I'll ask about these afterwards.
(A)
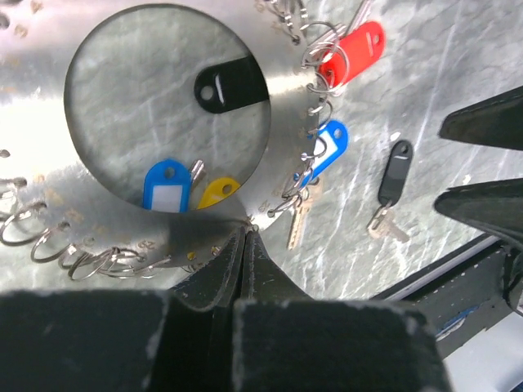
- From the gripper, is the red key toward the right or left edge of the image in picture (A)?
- Right
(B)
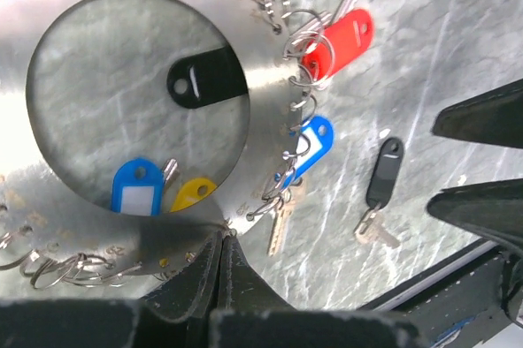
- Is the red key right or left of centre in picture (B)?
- Right
